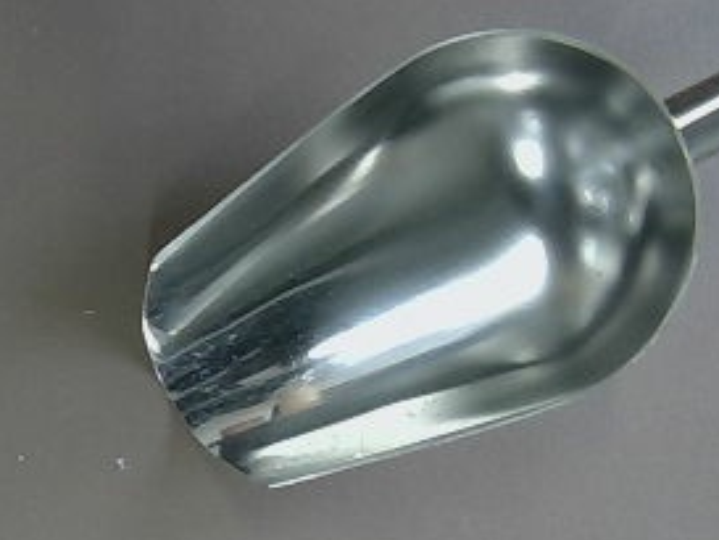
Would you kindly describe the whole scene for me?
A shiny metal scoop lies on a plain grey surface, with its open end towards the lower left. Its handle runs out of view at the right edge. A few tiny pale specks are scattered on the surface at the lower left.

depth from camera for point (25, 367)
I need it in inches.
12.9 inches.

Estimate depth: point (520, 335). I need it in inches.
12.7 inches.

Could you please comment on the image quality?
The image is somewhat soft and low in resolution, with bright highlights reflecting off the shiny metal.

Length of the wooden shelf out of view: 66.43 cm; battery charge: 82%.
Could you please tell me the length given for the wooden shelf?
The length given for the wooden shelf is 66.43 cm.

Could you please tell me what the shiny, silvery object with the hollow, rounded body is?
A metal scoop

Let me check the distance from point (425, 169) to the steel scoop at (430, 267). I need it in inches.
1.0 inches.

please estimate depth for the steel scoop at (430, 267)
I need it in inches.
12.6 inches.

